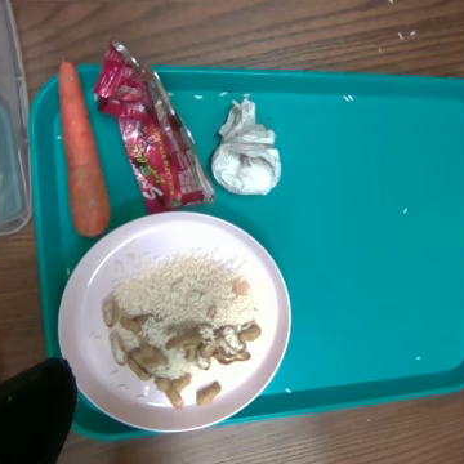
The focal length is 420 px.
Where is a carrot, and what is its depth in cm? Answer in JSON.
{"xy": [87, 181], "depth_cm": 30.9}
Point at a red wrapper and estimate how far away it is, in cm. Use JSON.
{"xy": [133, 98], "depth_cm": 29.9}
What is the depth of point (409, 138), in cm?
39.2
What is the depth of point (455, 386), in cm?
41.8
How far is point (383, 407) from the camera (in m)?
0.422
